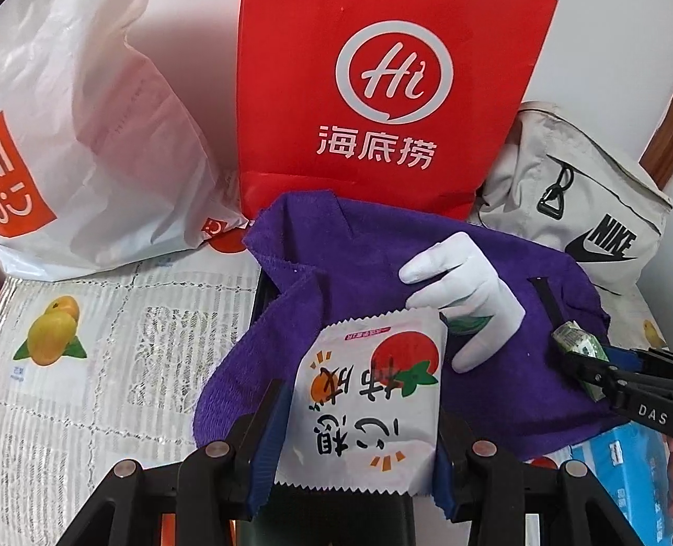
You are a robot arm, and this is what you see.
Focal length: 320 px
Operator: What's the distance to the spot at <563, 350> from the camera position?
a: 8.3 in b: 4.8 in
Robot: a
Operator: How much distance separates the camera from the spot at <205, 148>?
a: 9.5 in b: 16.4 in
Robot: a
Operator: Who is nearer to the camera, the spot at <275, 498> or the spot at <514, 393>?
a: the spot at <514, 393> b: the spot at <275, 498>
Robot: b
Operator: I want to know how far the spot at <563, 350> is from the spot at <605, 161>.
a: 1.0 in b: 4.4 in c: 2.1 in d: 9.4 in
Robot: d
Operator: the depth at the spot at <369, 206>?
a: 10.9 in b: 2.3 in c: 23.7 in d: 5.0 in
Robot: a
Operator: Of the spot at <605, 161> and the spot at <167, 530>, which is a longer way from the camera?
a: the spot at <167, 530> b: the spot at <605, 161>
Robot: b
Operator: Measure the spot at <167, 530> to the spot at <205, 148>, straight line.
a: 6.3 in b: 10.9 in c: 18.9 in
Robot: b
